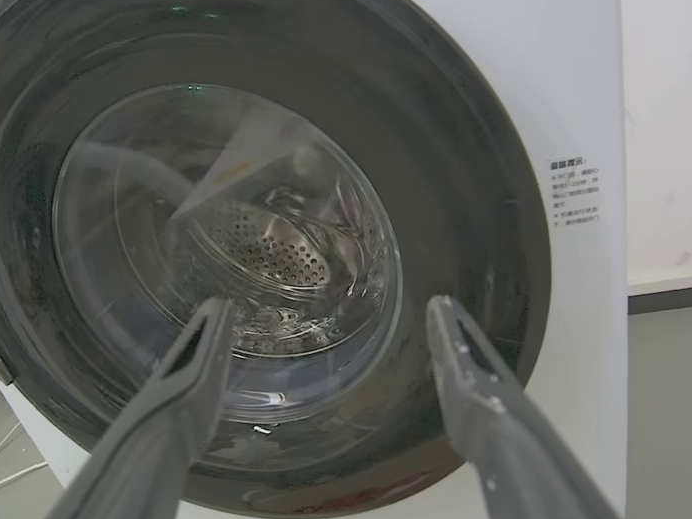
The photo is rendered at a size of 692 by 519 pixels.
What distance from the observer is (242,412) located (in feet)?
1.539

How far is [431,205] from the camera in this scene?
0.328 m

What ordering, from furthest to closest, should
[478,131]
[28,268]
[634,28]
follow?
1. [634,28]
2. [28,268]
3. [478,131]

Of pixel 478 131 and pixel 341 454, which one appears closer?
pixel 478 131

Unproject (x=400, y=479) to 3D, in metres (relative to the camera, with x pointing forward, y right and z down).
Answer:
(0.423, 0.047, 0.191)

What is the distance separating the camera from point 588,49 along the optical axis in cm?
30.5

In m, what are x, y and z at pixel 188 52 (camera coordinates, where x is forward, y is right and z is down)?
(0.319, -0.102, -0.134)

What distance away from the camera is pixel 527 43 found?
1.013ft

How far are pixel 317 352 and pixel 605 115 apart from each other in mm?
295

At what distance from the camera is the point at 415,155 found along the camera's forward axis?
31.3 centimetres

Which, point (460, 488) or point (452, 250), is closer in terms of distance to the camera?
point (452, 250)

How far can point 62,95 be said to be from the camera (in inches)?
13.79

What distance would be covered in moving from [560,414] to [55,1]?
474mm

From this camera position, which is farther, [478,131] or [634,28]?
[634,28]

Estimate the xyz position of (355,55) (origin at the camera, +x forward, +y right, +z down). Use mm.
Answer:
(289, 5, -117)

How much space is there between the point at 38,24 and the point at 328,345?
0.327 m

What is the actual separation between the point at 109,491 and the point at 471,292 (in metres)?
0.298

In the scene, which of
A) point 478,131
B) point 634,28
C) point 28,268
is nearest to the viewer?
point 478,131

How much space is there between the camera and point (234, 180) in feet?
1.325

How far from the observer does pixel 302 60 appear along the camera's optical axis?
30.2 cm

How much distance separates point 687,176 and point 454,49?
83.5 cm

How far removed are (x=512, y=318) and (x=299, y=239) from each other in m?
0.186

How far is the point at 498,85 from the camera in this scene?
320 millimetres
